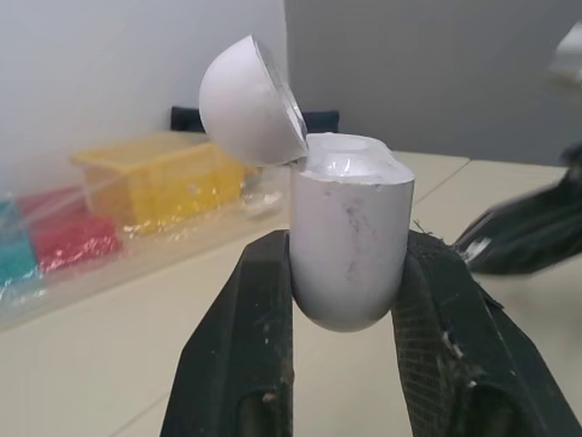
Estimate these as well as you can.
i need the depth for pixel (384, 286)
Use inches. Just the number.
3.1
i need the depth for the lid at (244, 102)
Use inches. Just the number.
2.8
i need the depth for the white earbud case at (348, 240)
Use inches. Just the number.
3.0
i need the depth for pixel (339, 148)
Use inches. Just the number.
3.2
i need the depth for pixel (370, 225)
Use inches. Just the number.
3.0
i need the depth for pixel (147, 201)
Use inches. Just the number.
19.1
